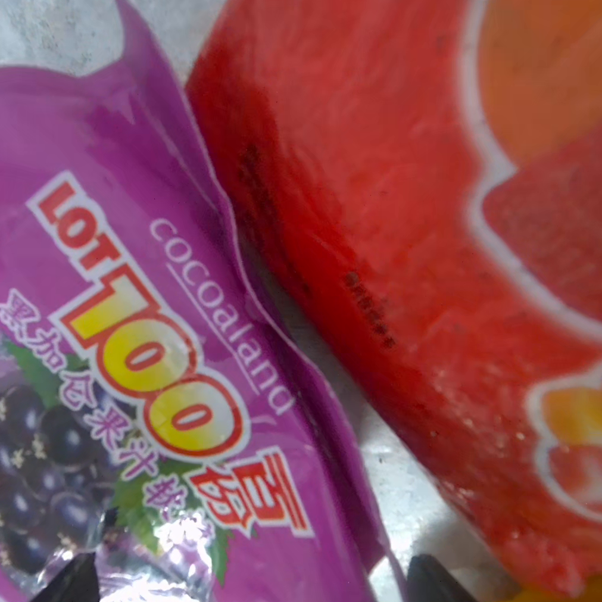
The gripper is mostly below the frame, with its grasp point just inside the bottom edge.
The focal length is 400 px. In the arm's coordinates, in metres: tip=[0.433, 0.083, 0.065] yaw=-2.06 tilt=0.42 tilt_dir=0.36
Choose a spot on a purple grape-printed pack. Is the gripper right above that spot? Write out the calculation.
Purple grape-printed pack: pixel (64, 391)
Going straight down, the gripper lands at: (261, 577)
Error right in the image ≈ -0.045 m
Error up in the image ≈ 0.040 m
Image right, in the arm's axes = (cos(yaw), sin(yaw)) = (cos(-2.06), sin(-2.06)) = (-0.470, -0.883)
Image up, in the arm's axes = (-sin(yaw), cos(yaw)) = (0.883, -0.470)
Move = error right × image right + error up × image up = -0.045 × (-0.470, -0.883) + 0.040 × (0.883, -0.470) = (0.056, 0.021) m
New position = tip + move = (0.433, 0.083) + (0.056, 0.021) = (0.489, 0.104) m
Length of the move = √(0.056² + 0.021²) = 0.060 m
Lined up (within 0.02 m)? 0.060 ≥ 0.02, so no
